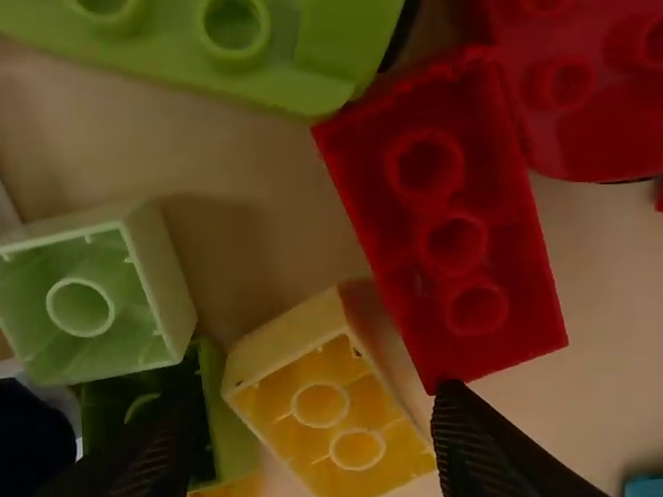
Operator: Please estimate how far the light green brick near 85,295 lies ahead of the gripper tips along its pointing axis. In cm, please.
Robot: 1.2 centimeters
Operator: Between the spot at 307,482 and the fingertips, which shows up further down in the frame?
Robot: the spot at 307,482
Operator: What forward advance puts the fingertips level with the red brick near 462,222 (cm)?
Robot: 1.1 centimeters
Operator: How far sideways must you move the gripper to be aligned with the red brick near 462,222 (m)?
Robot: right: 0.029 meters
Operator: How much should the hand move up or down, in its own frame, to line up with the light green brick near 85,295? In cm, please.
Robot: up: 2.1 centimeters
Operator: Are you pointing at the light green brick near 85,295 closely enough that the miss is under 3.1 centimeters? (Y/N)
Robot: N
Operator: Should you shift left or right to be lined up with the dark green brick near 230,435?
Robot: left
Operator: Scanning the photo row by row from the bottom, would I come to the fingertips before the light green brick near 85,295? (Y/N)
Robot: Y
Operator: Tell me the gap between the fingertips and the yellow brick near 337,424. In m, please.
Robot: 0.012 meters
